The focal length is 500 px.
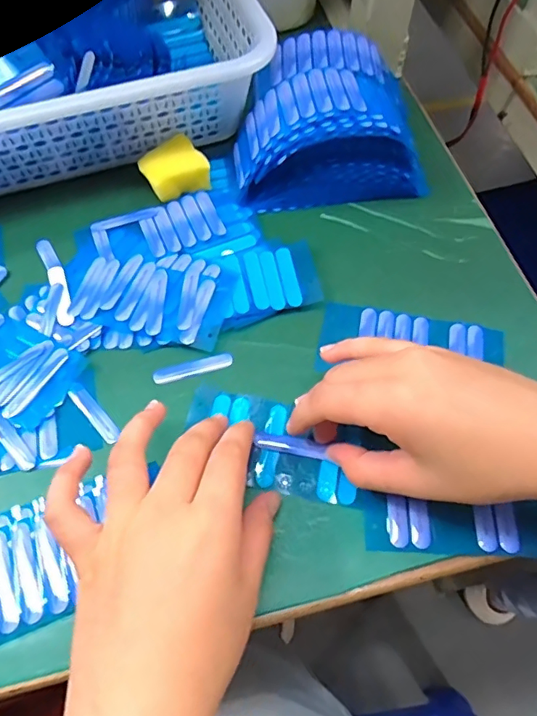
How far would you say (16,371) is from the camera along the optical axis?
0.32 metres

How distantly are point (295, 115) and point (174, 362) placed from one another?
190mm

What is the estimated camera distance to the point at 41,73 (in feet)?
1.14

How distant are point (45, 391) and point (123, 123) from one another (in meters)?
0.20

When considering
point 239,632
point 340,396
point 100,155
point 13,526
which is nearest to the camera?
point 239,632

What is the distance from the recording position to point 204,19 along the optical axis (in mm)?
470

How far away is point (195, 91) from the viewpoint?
36.8 cm

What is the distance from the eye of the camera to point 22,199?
39.9 cm

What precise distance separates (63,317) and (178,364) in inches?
3.40

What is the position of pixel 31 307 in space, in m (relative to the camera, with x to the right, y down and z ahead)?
(-0.163, -0.035, 0.346)

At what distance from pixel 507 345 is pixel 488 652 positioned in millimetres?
939

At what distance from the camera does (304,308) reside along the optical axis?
34.5 cm

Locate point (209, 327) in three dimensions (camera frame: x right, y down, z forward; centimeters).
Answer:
(-3.9, -2.0, 33.4)

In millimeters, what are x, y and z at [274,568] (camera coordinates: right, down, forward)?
(3, 111, 267)

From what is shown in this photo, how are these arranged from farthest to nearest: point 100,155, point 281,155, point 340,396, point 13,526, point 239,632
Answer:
point 100,155, point 281,155, point 13,526, point 340,396, point 239,632

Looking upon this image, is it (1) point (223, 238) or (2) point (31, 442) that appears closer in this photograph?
(2) point (31, 442)

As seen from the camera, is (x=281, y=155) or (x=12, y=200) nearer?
(x=281, y=155)

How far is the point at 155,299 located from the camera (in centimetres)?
34.1

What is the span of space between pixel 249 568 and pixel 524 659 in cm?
101.3

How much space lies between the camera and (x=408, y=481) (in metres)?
0.25

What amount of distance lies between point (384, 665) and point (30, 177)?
3.049 ft

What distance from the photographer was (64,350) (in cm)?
32.6
